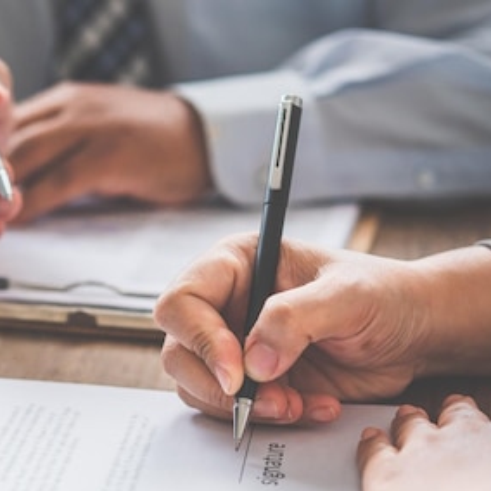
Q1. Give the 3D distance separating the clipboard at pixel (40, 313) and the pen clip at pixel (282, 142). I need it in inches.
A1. ~6.1 in

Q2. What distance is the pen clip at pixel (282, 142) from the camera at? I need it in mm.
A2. ~674 mm

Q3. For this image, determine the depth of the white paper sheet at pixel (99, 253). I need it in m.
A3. ~0.837 m

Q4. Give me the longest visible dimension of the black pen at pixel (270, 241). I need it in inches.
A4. ~5.4 in

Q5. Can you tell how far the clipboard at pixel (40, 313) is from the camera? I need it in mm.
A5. ~781 mm

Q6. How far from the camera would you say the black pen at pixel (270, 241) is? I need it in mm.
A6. ~696 mm

